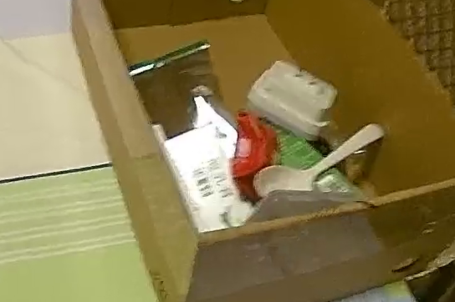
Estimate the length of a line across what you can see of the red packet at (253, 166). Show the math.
Physical size ≈ 6.2 cm
Endpoints: (249, 202), (259, 117)
Size in the image = √((259 − 249)² + (202 − 117)²) = 86 px
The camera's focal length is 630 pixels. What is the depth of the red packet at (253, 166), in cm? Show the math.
Distance = focal length × physical size ÷ size in the image = 630 × 6.2 ÷ 86 = 45.4 cm
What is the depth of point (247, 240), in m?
0.326
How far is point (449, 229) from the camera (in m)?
0.416
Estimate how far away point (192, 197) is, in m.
0.425
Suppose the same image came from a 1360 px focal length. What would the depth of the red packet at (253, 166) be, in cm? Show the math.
Distance = focal length × physical size ÷ size in the image = 1360 × 6.2 ÷ 86 = 98.0 cm
